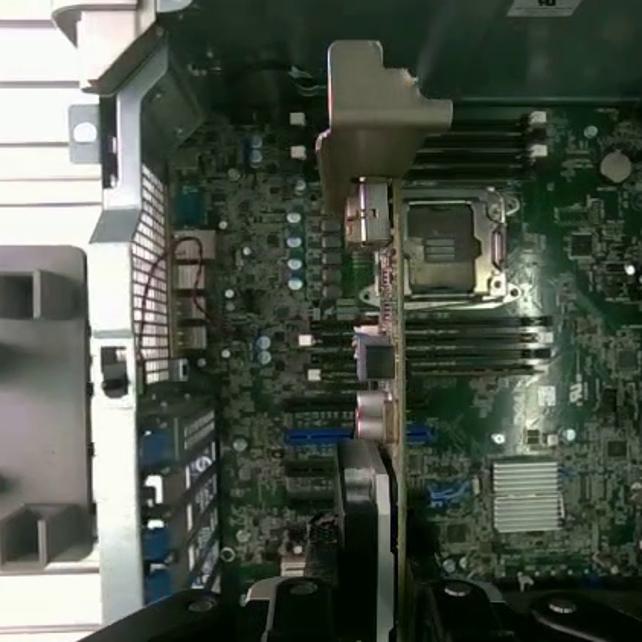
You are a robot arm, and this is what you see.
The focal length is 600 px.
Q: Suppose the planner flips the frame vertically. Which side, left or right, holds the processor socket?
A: right
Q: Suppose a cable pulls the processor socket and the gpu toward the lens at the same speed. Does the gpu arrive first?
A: yes
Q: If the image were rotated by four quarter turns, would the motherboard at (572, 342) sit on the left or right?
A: right
